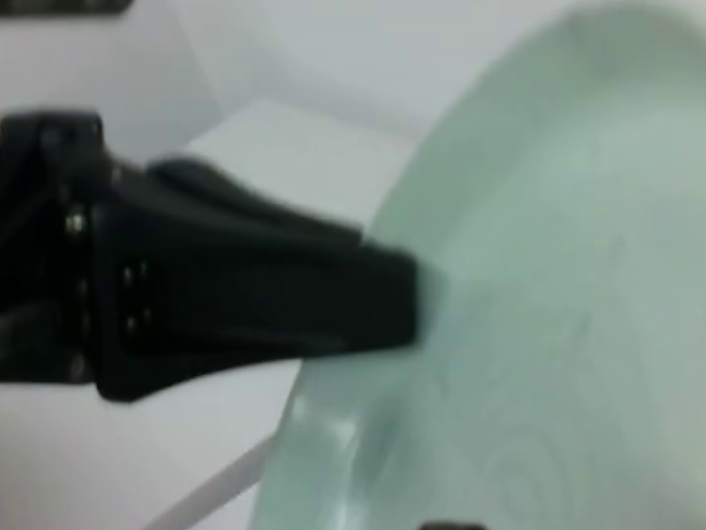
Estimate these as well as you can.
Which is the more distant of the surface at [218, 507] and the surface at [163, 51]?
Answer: The surface at [163, 51]
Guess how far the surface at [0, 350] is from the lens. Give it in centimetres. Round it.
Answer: 25 centimetres
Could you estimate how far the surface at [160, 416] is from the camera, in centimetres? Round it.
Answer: 77 centimetres
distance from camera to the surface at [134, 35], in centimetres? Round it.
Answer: 110 centimetres
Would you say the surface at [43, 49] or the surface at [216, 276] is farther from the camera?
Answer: The surface at [43, 49]
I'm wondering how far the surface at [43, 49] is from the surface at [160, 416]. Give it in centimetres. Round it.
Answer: 44 centimetres
